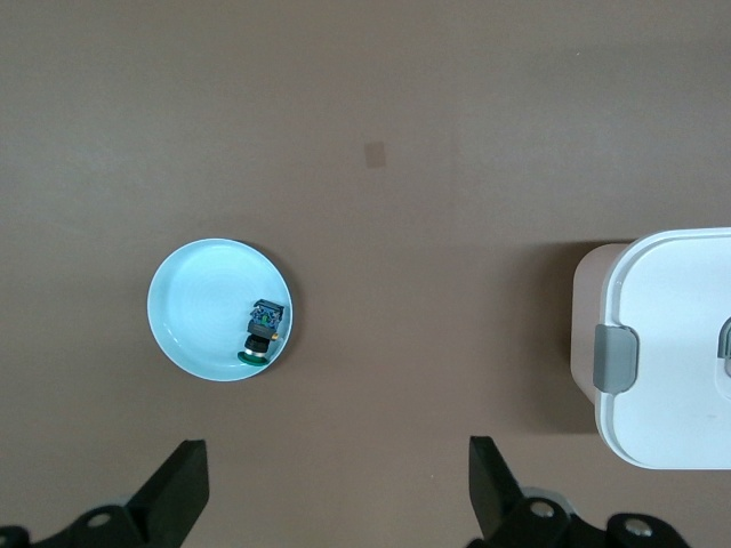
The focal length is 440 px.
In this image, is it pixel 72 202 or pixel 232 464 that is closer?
pixel 72 202

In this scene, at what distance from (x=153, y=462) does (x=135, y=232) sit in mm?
320

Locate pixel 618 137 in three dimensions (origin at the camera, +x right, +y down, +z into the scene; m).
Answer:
(0.299, -0.170, 0.527)

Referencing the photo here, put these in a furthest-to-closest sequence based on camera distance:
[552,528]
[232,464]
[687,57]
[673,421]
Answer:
[232,464] > [687,57] > [673,421] > [552,528]

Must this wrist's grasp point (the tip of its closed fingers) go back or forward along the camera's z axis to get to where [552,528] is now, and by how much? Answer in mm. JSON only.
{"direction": "back", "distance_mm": 67}

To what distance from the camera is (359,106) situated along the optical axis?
0.529 metres

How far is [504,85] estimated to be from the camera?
52.1 cm

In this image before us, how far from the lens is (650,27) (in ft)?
1.665

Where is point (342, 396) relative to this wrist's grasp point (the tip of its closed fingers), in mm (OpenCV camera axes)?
(-25, 94, 424)

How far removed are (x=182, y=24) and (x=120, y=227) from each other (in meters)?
0.259

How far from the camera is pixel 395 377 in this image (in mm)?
581

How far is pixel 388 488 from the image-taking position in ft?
1.992

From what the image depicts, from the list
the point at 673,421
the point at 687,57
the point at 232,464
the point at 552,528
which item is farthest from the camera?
the point at 232,464

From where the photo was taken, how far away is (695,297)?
40.3 cm

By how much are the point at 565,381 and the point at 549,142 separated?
306 millimetres

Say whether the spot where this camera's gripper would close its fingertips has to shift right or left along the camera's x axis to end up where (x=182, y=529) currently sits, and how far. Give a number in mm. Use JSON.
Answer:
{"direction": "left", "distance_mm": 45}

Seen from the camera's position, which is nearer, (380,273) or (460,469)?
(380,273)

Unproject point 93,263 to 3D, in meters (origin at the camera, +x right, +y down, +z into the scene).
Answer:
(-0.358, -0.020, 0.569)

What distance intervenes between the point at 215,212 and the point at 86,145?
0.590 feet

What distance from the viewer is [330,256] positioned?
1.833 feet

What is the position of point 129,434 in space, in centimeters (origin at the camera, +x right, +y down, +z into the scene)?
(-33.0, 21.5, 60.6)

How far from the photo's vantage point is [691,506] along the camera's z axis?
0.599 metres

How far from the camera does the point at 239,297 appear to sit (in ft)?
1.865

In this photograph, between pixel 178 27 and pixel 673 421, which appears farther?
pixel 178 27

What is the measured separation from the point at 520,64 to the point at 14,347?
2.442 ft

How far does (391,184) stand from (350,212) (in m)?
0.061

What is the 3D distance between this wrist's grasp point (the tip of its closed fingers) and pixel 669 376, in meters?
0.387
